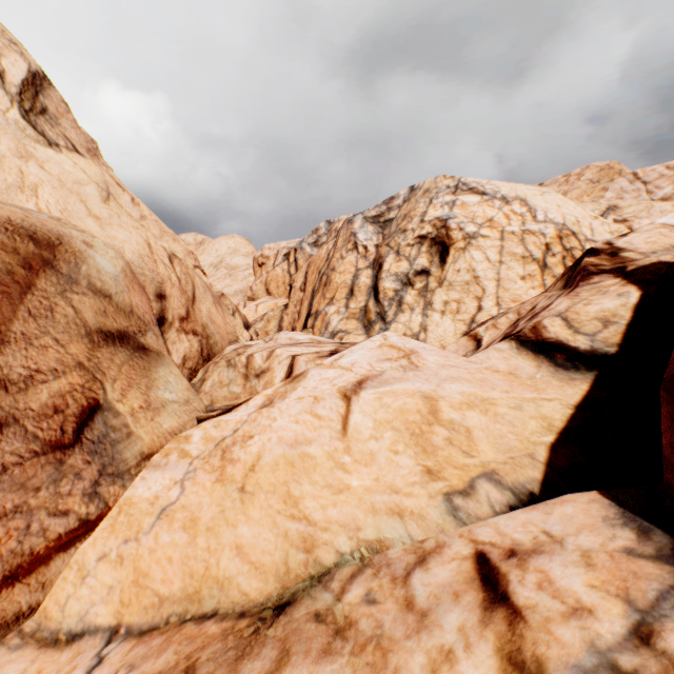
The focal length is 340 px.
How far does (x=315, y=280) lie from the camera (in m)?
25.1

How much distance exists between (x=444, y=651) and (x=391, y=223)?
22.9 metres

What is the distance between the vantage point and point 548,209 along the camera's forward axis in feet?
54.4

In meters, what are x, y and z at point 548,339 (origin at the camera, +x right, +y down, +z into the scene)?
(3.88, 0.05, 6.19)

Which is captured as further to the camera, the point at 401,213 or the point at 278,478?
the point at 401,213

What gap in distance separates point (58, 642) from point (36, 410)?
3.10 m

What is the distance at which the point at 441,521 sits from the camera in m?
4.50

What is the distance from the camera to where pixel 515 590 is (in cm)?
281

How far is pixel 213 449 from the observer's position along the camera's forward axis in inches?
238

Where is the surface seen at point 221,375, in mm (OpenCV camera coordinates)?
(-3147, 1049, 9195)

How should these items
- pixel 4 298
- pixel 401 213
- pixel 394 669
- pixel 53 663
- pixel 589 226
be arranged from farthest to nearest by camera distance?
pixel 401 213 > pixel 589 226 > pixel 4 298 > pixel 53 663 > pixel 394 669

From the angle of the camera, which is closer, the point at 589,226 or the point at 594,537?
the point at 594,537

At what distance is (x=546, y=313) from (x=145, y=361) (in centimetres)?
861

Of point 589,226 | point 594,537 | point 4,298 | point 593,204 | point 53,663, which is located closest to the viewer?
point 594,537

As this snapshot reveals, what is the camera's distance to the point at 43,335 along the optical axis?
18.2 ft

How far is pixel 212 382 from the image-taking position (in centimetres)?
923

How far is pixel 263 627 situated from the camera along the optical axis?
3650 millimetres

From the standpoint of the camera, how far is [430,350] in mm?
7285

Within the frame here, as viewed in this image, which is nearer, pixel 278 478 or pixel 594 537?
pixel 594 537

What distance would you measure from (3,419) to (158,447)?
2.53m

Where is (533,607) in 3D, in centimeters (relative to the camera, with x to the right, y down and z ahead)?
(152, 209, 261)

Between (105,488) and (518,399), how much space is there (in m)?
6.89

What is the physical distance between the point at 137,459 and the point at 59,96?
13.2m
